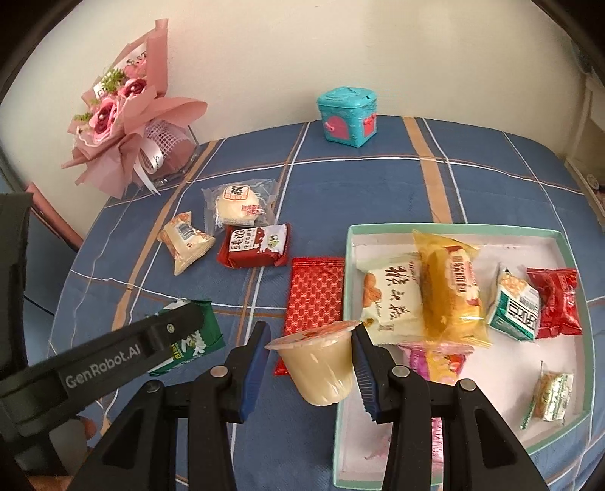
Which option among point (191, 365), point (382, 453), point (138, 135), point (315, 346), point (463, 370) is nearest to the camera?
point (315, 346)

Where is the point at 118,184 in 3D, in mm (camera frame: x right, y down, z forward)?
(-347, -151, 305)

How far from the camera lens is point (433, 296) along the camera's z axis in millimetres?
163

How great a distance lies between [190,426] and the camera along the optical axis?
0.159ft

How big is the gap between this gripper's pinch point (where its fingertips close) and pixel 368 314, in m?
0.073

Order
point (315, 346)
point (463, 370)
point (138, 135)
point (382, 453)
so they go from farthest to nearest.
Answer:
point (138, 135) → point (463, 370) → point (382, 453) → point (315, 346)

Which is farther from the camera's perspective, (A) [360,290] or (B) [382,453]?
(A) [360,290]

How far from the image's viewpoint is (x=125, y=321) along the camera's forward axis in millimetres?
258

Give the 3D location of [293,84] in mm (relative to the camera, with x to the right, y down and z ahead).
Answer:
(-24, -348, 347)

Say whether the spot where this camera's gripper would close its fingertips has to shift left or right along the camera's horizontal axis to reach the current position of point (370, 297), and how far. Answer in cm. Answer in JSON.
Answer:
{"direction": "right", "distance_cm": 5.2}

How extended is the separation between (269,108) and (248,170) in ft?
0.570

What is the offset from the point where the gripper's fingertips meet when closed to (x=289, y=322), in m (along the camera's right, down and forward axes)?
(-0.016, 0.015, 0.076)

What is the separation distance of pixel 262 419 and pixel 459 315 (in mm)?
183

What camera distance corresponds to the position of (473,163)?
10.43 inches

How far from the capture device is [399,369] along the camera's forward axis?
7.6 cm

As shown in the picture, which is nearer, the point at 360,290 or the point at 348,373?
the point at 348,373

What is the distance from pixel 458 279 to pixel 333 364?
11.5cm

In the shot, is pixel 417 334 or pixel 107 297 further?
pixel 107 297

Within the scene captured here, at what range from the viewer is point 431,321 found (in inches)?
6.38

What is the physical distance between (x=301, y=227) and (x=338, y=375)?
0.635 ft

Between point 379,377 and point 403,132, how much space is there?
40.4 cm

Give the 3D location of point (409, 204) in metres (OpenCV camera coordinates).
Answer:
(0.122, -0.073, 0.251)

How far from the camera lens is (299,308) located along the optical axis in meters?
0.210

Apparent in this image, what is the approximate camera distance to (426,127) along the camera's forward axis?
1.097 feet

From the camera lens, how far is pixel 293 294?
22.0cm

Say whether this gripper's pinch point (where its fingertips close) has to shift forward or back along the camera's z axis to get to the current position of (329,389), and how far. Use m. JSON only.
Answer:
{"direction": "back", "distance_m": 0.029}

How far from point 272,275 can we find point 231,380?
17.4 centimetres
